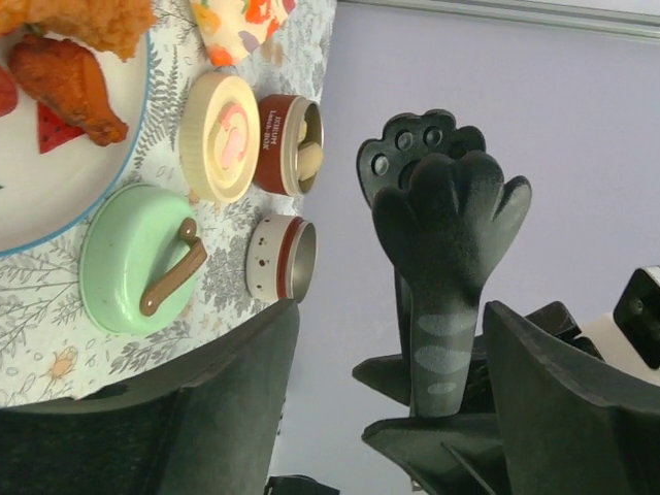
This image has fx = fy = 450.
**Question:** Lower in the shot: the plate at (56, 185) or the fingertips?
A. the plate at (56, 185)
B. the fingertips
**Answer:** B

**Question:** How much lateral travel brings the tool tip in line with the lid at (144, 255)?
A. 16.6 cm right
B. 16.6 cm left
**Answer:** B

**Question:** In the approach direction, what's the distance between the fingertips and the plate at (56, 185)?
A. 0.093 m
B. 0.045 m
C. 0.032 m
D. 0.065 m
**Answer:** A

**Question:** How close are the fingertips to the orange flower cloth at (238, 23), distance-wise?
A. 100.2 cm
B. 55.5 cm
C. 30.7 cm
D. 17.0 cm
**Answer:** C

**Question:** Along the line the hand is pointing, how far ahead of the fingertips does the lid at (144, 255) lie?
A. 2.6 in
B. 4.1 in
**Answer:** B

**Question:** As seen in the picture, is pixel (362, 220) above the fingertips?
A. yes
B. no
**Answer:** A

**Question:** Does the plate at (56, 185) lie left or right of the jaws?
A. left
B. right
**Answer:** A

